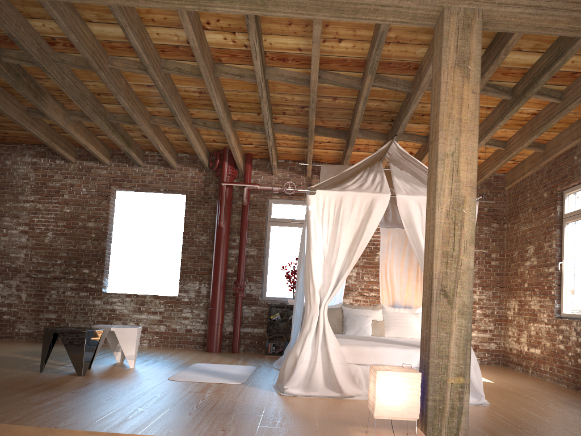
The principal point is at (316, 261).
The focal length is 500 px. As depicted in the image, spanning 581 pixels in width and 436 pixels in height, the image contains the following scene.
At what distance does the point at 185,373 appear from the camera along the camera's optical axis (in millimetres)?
5847

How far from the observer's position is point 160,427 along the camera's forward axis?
3509 millimetres

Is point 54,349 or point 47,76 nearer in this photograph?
point 47,76

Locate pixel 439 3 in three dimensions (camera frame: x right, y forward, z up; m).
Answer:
(0.89, 3.61, 1.86)

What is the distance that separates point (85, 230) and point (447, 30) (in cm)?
710

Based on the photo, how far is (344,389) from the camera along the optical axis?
4903 mm

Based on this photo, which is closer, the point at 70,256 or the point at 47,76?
the point at 47,76

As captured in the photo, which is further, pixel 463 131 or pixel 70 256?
pixel 70 256

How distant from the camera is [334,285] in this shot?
5.22m

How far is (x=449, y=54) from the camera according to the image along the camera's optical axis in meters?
3.60

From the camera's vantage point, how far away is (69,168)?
28.5 feet

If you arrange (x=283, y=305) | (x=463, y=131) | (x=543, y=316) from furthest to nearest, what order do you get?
(x=283, y=305), (x=543, y=316), (x=463, y=131)

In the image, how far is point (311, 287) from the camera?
5122 mm

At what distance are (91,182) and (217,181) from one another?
2.18 metres

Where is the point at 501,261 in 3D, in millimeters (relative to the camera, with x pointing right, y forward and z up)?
(3270, 8778, -2)

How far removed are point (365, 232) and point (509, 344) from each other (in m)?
4.58

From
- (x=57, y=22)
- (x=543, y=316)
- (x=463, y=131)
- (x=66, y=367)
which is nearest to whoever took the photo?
(x=463, y=131)

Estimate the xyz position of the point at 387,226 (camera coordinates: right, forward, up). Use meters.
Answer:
(1.07, 7.45, 0.52)

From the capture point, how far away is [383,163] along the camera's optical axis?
784 centimetres

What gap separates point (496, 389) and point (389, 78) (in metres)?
3.89

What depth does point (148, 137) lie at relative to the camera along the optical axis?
23.9 feet

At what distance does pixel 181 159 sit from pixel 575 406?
700cm

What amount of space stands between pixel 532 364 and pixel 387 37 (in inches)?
206
